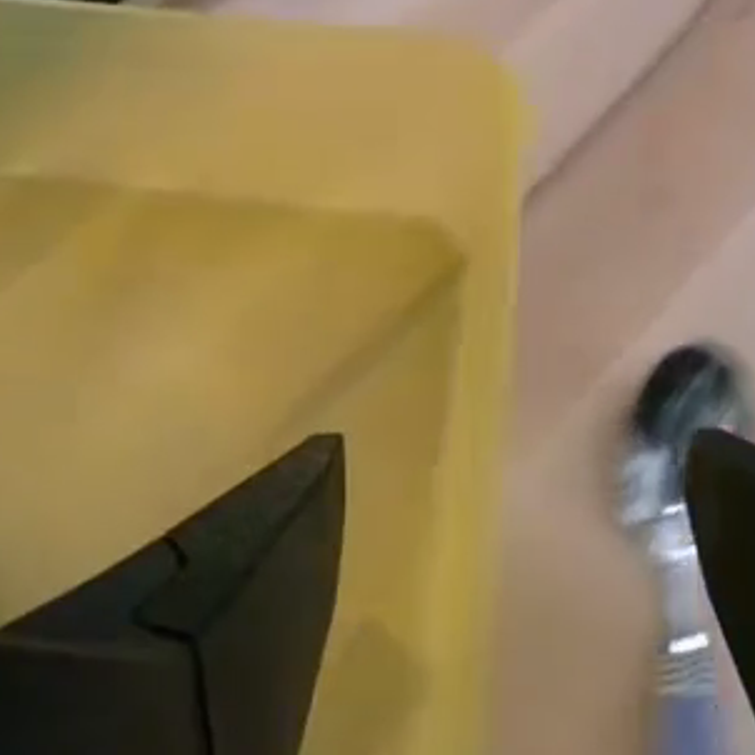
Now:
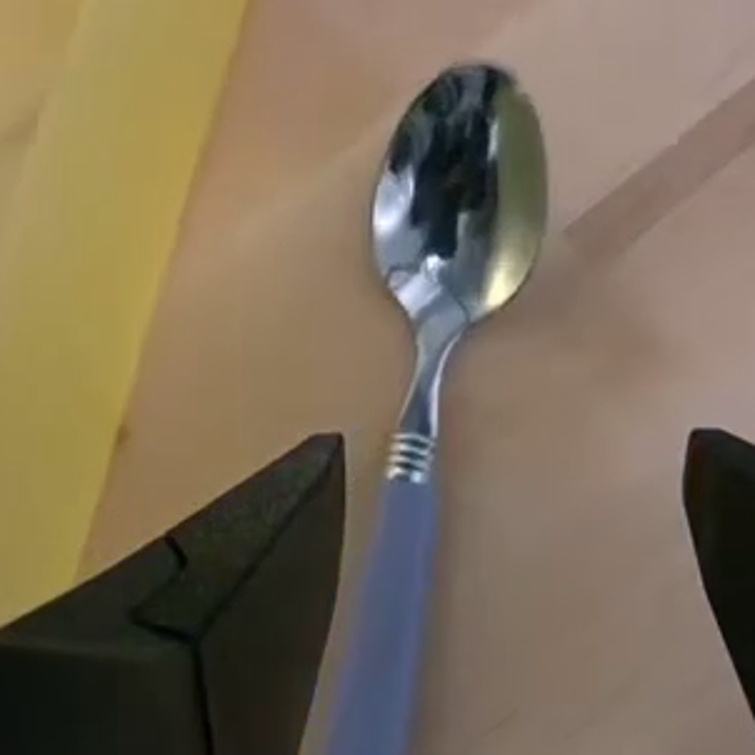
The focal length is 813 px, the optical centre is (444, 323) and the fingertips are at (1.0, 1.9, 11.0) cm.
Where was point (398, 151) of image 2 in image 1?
[641, 417]
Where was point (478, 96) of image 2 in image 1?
[708, 383]
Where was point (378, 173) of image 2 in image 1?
[615, 435]
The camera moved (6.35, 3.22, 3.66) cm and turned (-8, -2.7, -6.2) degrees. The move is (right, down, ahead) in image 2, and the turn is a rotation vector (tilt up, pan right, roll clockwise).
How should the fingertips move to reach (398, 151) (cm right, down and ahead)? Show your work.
Match in image 1: (641, 417)
Lens distortion: small
With the camera's turn undone = (641, 417) rotated by (8, 2.7, 6.2) degrees = (675, 327)
Shift in x = 675 − 398 = 277 px
Pixels from centre = 675 − 444 = 231 px
Depth = (focal length × move right − pixels from centre × move ahead) / shift = (813 × 6.35 − 231 × 3.66) / 277 = (5162.55 − 845.46) / 277 = 4317.09 / 277 = 15.6 cm
Right of the camera = (x − centre x) × depth / focal length = (398 − 444) × 15.6 / 813 = -0.9 cm
Down from the camera = (y − centre y) × depth / focal length = (151 − 323) × 15.6 / 813 = -3.3 cm
From the fingertips = (right, down, depth) − fingertips = (-0.9, -3.3, 15.6) − (1.0, 1.9, 11.0) = (-1.9, -5.2, 4.6) cm
Between the fingers? no
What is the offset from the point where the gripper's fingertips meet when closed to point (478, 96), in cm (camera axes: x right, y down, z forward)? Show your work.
Match in image 1: (708, 383)
Lens distortion: small
With the camera's turn undone = (708, 383) rotated by (8, 2.7, 6.2) degrees = (748, 300)
Shift in x = 748 − 478 = 270 px
Pixels from centre = 748 − 444 = 304 px
Depth = (focal length × move right − pixels from centre × move ahead) / shift = (813 × 6.35 − 304 × 3.66) / 270 = (5162.55 − 1112.64) / 270 = 4049.91 / 270 = 15.0 cm
Right of the camera = (x − centre x) × depth / focal length = (478 − 444) × 15.0 / 813 = 0.6 cm
Down from the camera = (y − centre y) × depth / focal length = (96 − 323) × 15.0 / 813 = -4.2 cm
From the fingertips = (right, down, depth) − fingertips = (0.6, -4.2, 15.0) − (1.0, 1.9, 11.0) = (-0.4, -6.1, 4.0) cm
Between the fingers? no
